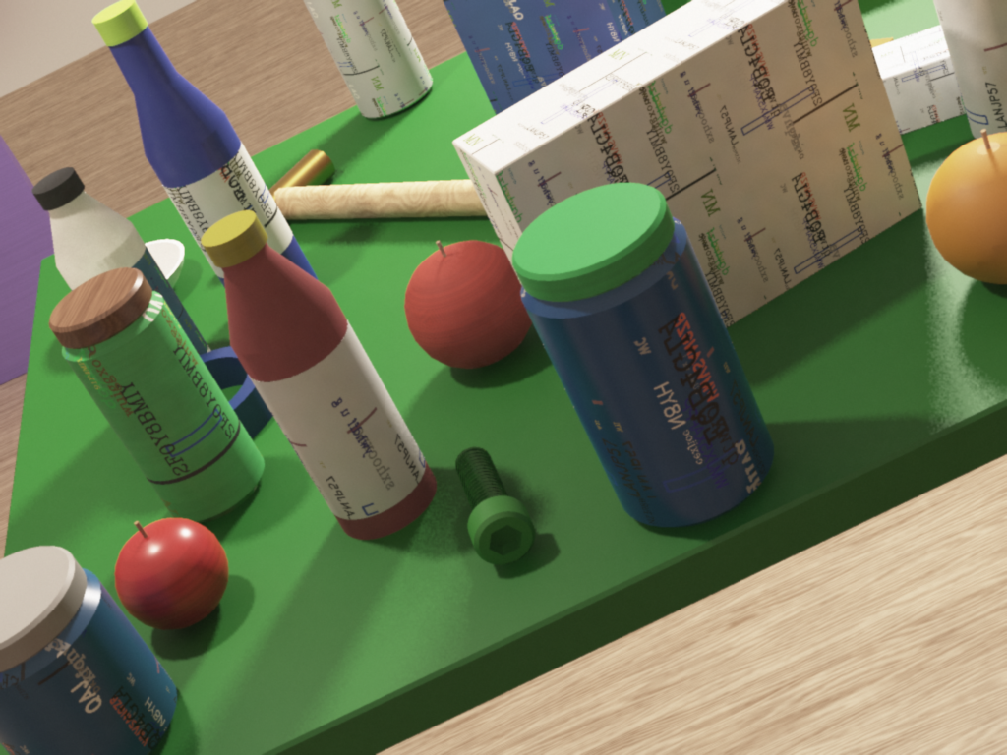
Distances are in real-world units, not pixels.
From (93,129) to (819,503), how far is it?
4.282m

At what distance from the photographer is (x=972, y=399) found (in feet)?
2.509

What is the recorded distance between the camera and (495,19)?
3.154 ft

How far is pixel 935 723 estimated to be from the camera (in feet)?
5.864

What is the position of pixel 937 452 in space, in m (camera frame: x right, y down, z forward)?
(0.202, 0.035, 0.759)

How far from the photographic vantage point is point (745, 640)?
2.007 metres

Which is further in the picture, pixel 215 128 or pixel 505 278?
pixel 215 128

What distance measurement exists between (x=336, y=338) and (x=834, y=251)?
28.3 cm

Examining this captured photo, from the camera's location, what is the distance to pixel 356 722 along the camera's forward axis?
2.520ft

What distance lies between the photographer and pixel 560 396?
2.985 feet

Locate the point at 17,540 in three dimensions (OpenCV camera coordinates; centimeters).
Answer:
(-30.7, 10.3, 103.2)

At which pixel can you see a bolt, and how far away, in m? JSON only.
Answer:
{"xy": [493, 511], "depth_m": 0.794}

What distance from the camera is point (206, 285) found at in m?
1.229

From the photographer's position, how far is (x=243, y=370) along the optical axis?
1.062 metres

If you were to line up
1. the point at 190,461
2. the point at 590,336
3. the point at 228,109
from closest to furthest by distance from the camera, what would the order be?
the point at 590,336 → the point at 190,461 → the point at 228,109

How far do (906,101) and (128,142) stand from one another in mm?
3811

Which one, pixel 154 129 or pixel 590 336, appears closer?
pixel 590 336

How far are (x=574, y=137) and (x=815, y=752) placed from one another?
1.182 metres
